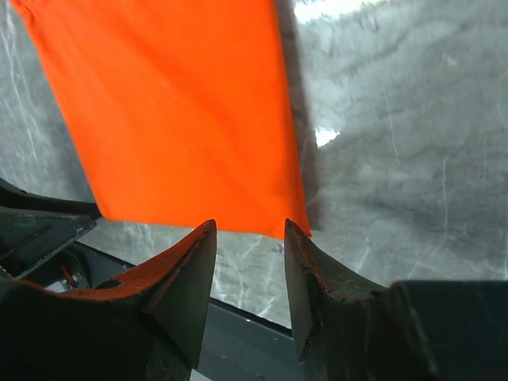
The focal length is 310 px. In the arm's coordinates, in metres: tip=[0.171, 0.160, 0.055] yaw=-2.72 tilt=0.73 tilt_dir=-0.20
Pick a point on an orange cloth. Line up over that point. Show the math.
Orange cloth: at (170, 89)
Spot straight below the gripper: (286, 200)
Gap right in the picture ≈ -0.081 m
Gap up in the picture ≈ 0.053 m
Picture right, in the arm's axes = (cos(yaw), sin(yaw)) = (cos(-2.72), sin(-2.72)) = (-0.912, -0.409)
Picture up, in the arm's axes = (-sin(yaw), cos(yaw)) = (0.409, -0.912)
Move = gap right × picture right + gap up × picture up = -0.081 × (-0.912, -0.409) + 0.053 × (0.409, -0.912) = (0.096, -0.015) m
Goal = tip + move = (0.171, 0.160) + (0.096, -0.015) = (0.267, 0.145) m
Length of the move = √(0.096² + (-0.015)²) = 0.097 m
Lined up before moving (within 0.02 m)? 0.097 ≥ 0.02, so no
